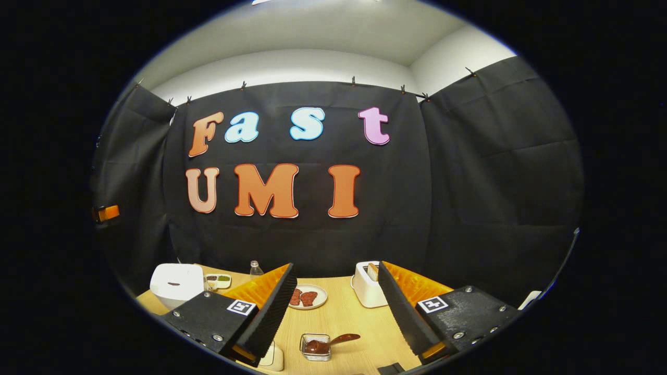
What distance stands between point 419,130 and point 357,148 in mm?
483

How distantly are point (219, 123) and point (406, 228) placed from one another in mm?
1337

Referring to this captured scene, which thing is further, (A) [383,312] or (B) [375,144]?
(B) [375,144]

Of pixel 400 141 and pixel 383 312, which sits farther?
pixel 400 141

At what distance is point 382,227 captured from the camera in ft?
2.767

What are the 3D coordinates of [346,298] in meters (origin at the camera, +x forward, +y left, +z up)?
(0.556, -0.047, -0.504)

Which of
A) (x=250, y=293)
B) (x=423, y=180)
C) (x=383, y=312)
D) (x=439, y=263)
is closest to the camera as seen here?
(x=250, y=293)

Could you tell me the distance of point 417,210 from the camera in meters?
0.863

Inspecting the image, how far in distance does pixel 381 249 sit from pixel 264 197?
69.5 cm

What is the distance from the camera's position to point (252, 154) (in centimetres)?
79.1

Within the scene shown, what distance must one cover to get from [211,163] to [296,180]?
54.6cm

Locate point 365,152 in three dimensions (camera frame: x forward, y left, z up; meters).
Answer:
(0.864, -0.163, 0.238)

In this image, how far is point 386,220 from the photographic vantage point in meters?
0.845

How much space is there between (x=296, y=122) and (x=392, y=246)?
3.081 feet

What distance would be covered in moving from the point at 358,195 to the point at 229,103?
1.054m

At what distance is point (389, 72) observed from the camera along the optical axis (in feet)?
3.520

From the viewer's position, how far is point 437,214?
2.648ft

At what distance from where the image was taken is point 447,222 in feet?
2.402

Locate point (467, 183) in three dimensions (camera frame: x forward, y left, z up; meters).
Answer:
(0.641, -0.670, 0.044)

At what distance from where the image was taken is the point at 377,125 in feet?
2.903

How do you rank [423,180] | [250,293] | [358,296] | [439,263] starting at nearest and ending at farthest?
[250,293] < [358,296] < [439,263] < [423,180]

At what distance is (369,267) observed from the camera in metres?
0.543
